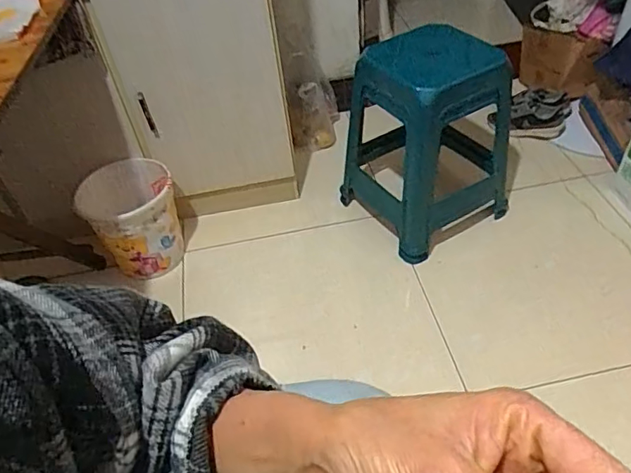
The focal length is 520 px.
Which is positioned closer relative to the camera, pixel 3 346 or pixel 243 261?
pixel 3 346

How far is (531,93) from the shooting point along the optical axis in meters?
1.68

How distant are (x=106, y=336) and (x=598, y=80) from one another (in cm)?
163.9

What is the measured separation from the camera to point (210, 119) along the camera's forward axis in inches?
58.28

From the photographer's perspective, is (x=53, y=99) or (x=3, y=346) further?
(x=53, y=99)

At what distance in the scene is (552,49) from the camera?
166.4 centimetres

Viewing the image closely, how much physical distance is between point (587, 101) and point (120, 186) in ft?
4.53

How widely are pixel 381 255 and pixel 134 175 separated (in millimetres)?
698

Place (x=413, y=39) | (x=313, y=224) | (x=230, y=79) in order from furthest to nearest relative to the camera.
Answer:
1. (x=313, y=224)
2. (x=230, y=79)
3. (x=413, y=39)

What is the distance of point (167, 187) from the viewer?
1.37 metres

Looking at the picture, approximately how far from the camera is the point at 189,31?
4.121ft

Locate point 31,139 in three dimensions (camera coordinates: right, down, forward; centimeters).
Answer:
(-76.9, -26.2, 141.7)

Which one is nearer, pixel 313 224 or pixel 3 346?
pixel 3 346

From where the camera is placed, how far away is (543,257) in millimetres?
1314

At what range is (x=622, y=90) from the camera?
1.44 metres

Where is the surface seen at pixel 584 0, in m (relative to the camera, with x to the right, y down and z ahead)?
(0.781, -0.685, 1.518)

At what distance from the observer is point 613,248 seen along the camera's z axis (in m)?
1.31

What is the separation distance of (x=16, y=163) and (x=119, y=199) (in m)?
0.40

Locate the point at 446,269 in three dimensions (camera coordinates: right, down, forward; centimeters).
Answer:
(34.6, 8.8, 137.9)

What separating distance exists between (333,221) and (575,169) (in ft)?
2.42

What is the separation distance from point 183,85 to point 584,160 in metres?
1.18

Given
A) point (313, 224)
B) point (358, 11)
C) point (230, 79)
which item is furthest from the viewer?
point (358, 11)

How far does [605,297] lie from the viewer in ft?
4.02
